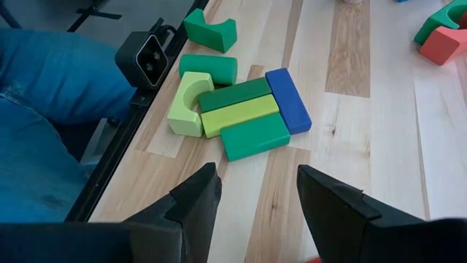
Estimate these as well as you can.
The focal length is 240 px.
Which side of the blue bar block seen at (294, 113) do I put my fingers on to slide it farther from the gripper, right or left, in the camera view? Answer: left
If the image were rotated 180 degrees in its own plane, which side of the blue bar block seen at (294, 113) would the green cylinder seen at (220, 66) be on, right or left? Answer: right
Which is safer from a crop that removes the bottom part of the photo, the green cylinder seen at (220, 66) or the blue bar block seen at (294, 113)? Answer: the green cylinder
